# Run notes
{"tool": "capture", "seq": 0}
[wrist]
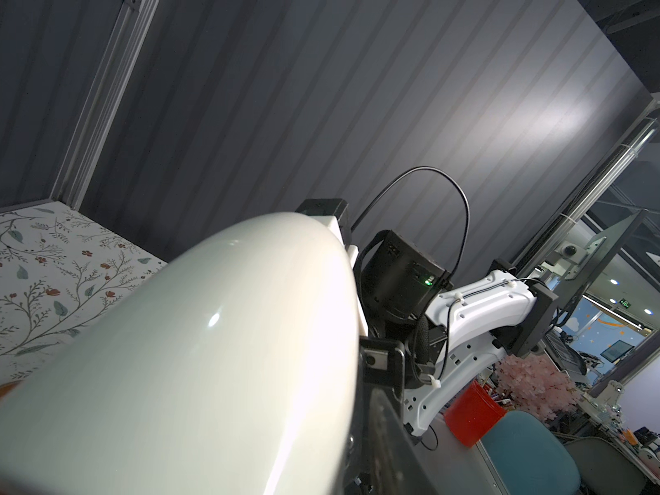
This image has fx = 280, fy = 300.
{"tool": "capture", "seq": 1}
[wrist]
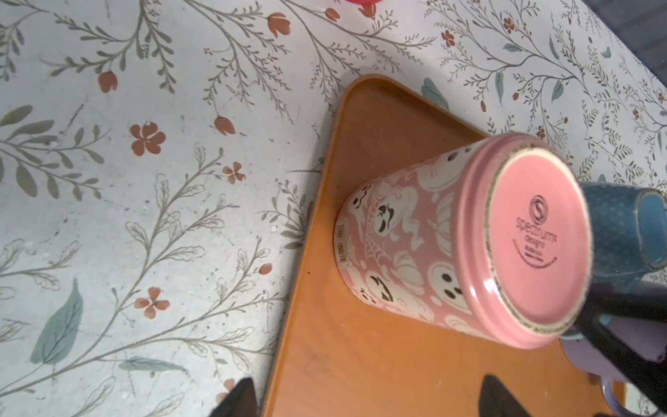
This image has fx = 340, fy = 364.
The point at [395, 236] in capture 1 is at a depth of 0.16 m.
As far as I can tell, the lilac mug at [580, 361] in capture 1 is 0.29 m from the camera.
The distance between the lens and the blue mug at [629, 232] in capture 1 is 0.19 m.
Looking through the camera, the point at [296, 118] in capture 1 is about 0.22 m away.
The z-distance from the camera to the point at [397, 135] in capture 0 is 0.63 m.
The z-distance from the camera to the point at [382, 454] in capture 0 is 0.07 m.
